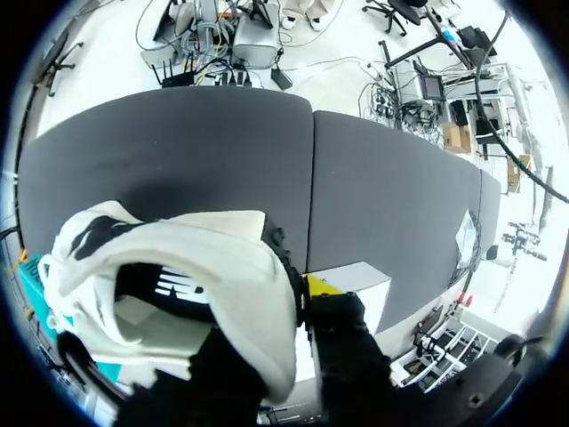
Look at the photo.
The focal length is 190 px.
Operator: Tell me the distance from the viewpoint to the spot at pixel (402, 219). In cm, please. Just the number.
Robot: 45.6
Operator: Is distance camera to the spot at pixel (400, 289) smaller than 30 cm?
Robot: nope
Operator: Give me the depth of the spot at pixel (296, 86). In cm, please. Just the number.
Robot: 105.0
Operator: Could you estimate how far the spot at pixel (226, 173) is from the camera in cm? Just the number.
Robot: 31.8
Operator: camera to the spot at pixel (203, 124) longer than camera to the spot at pixel (299, 112)?
Robot: nope
Operator: Tell me the distance between the spot at pixel (410, 262) and the spot at pixel (299, 112). In cm, please. Just the number.
Robot: 55.2
Operator: Depth reading at the spot at pixel (410, 262) in cm? Just the number.
Robot: 50.2
